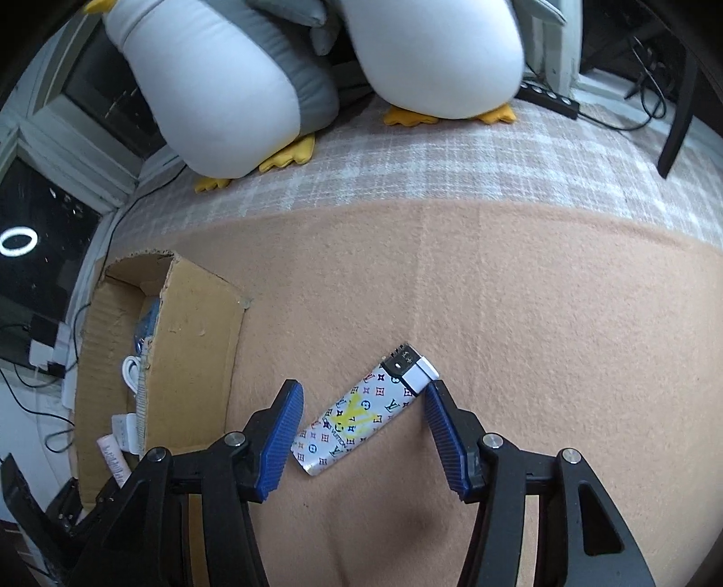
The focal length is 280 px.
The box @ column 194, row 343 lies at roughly 129 mm from the camera.
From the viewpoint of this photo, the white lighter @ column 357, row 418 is 121 mm away.
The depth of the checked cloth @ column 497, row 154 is 151 mm.
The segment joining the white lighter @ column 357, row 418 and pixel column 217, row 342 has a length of 91 mm.
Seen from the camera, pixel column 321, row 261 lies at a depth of 165 mm.
